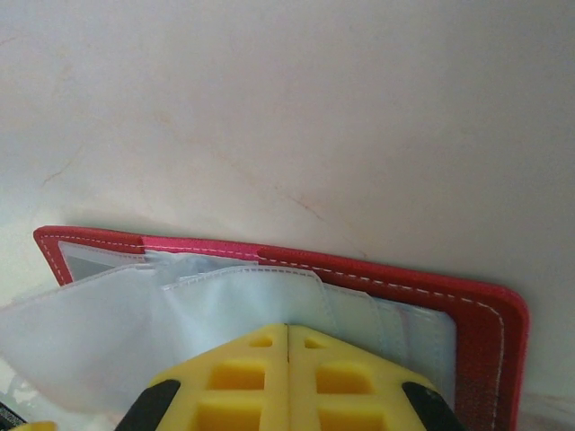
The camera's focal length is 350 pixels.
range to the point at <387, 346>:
82 mm
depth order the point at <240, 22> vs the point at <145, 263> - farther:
the point at <145, 263>
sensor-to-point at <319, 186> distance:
77 mm
